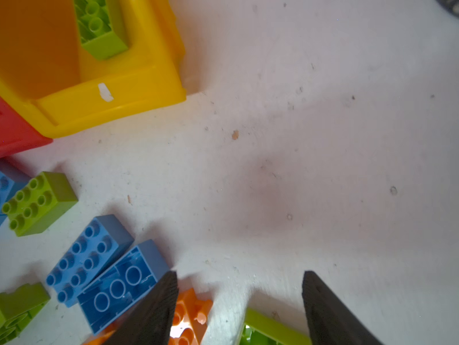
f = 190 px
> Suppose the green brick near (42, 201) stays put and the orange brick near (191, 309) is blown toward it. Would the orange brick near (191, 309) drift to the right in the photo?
no
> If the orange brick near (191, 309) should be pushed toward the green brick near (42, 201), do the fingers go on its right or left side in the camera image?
right
